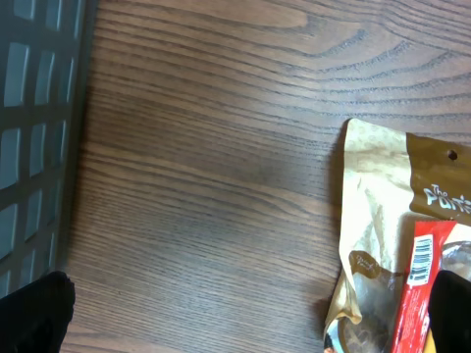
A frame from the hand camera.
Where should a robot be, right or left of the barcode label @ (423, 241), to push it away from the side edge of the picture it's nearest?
right
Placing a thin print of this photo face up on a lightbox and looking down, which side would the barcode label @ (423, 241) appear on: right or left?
right
